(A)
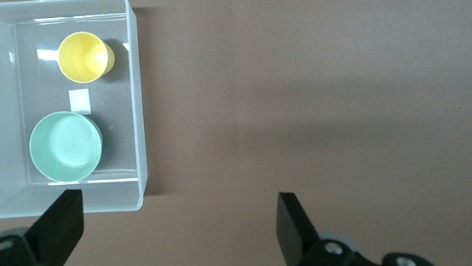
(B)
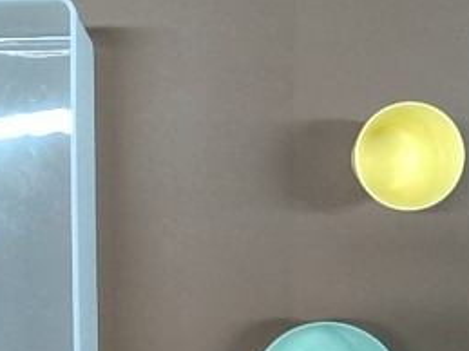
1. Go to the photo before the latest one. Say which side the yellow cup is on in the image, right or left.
Left
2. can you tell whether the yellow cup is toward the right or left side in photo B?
Right
